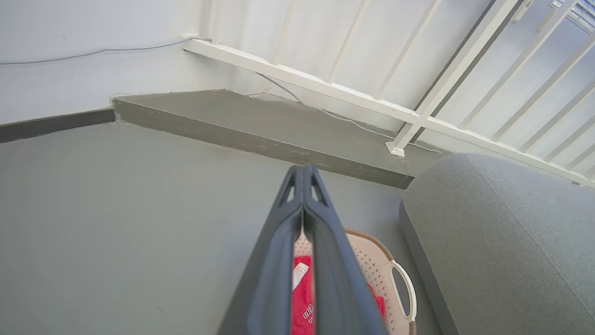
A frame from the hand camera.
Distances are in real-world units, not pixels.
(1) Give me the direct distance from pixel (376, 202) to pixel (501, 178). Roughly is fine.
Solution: approx. 0.36 m
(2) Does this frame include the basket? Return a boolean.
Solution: true
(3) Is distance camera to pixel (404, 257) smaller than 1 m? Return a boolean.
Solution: true
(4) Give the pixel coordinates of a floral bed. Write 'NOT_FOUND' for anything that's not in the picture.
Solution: NOT_FOUND
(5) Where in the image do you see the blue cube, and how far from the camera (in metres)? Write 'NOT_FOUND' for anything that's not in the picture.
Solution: NOT_FOUND
